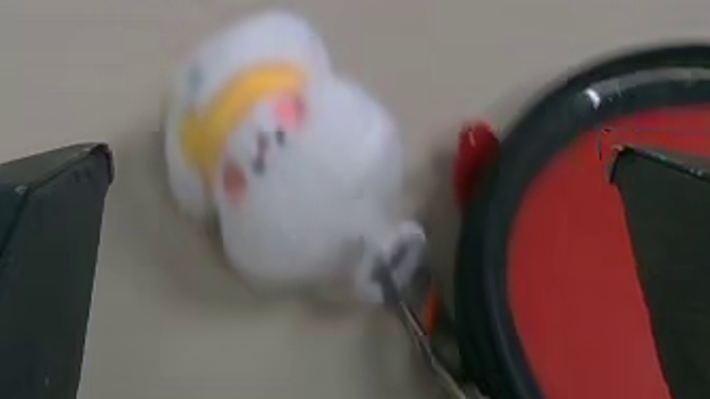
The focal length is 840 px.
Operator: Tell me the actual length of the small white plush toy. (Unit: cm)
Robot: Looks like 6.6 centimeters.
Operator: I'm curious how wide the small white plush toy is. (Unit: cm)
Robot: It measures about 4.6 centimeters.
